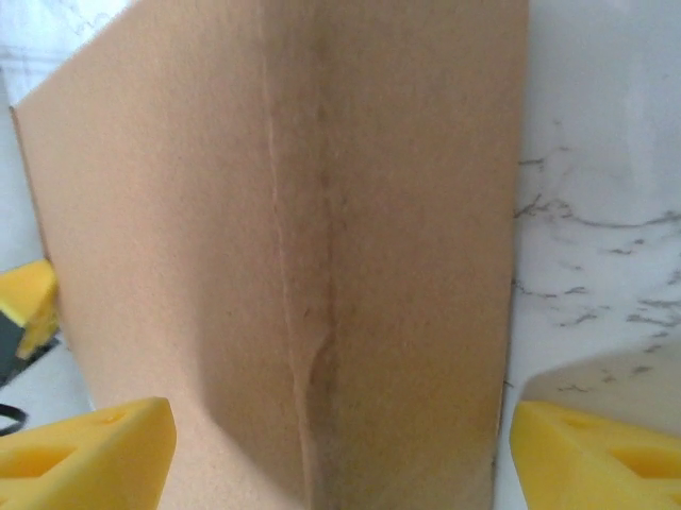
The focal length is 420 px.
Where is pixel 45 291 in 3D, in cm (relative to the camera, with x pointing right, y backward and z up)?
(-18.3, -25.8, -2.1)

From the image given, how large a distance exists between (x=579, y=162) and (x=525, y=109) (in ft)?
0.048

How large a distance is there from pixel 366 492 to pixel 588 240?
2.42 inches

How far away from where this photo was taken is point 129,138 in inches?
4.15

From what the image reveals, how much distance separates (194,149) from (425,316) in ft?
0.174

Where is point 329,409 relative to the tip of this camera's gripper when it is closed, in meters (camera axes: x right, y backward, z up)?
(-0.002, 0.026, 0.012)

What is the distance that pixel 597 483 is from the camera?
0.063 meters

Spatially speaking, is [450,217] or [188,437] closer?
[450,217]

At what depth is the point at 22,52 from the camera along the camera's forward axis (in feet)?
1.517

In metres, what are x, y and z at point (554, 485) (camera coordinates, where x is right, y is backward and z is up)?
(0.039, -0.076, -0.041)

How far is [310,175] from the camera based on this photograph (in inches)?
2.32

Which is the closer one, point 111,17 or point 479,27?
point 479,27

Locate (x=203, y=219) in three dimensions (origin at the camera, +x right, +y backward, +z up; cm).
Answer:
(-2.7, -8.3, 0.8)

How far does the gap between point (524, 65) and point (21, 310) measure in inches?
11.36

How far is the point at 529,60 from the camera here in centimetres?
7.8

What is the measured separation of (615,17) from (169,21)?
0.076 m

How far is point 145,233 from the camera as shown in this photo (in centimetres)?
11.2

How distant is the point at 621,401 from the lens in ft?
0.256

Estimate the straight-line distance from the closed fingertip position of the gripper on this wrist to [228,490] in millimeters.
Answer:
41

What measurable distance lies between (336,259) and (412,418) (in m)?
0.036

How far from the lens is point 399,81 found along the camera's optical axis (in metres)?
0.061

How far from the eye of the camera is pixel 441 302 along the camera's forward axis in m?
0.076

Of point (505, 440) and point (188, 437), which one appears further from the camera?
point (188, 437)

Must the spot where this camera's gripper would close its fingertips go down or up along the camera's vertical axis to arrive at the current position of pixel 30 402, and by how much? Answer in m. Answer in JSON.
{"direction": "down", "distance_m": 0.189}

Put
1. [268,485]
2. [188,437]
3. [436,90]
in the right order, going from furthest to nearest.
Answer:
1. [188,437]
2. [268,485]
3. [436,90]

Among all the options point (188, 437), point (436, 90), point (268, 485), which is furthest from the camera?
point (188, 437)

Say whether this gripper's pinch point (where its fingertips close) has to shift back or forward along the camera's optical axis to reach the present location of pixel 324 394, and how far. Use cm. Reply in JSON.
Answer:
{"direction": "back", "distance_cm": 2.6}
